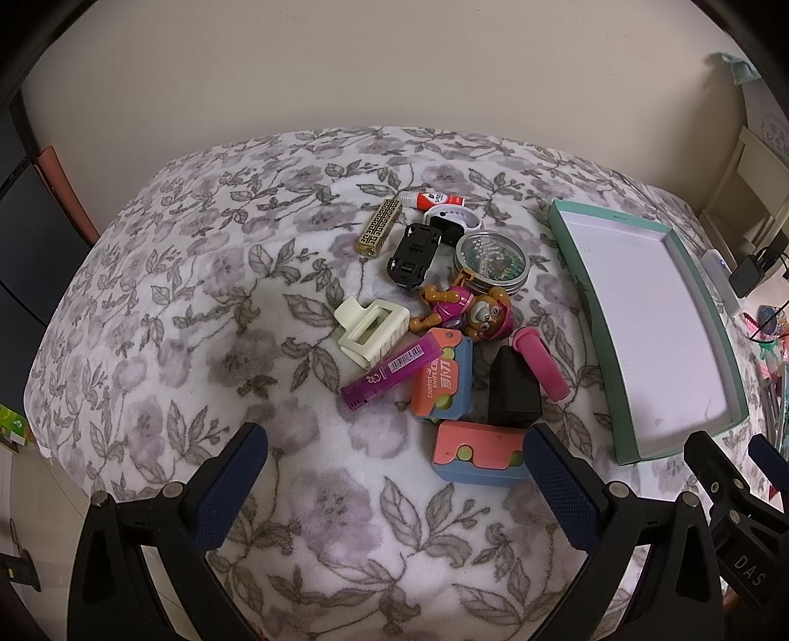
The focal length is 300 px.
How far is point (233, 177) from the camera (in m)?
0.409
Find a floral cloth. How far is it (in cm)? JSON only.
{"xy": [196, 323], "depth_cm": 26.5}
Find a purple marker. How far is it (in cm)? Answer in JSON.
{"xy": [401, 366], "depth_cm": 20.9}
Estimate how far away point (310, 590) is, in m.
0.152
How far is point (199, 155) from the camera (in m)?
0.503
